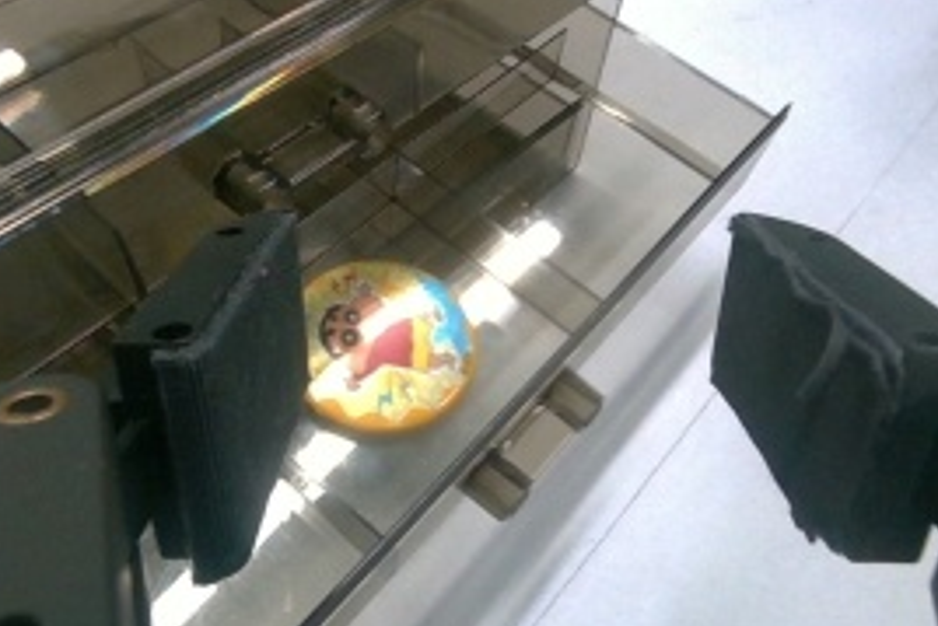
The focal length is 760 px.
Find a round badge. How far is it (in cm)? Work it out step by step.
Pixel: (393, 347)
Edges: (390, 264), (390, 428)
Size in pixels = 428 − 264 = 164 px
Physical size ≈ 4.1 cm
Distance from the camera = focal length × physical size / size in pixels = 760 × 4.1 / 164 = 19.0 cm
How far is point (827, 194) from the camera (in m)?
0.270
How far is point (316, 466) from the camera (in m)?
0.197
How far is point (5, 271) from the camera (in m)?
0.106
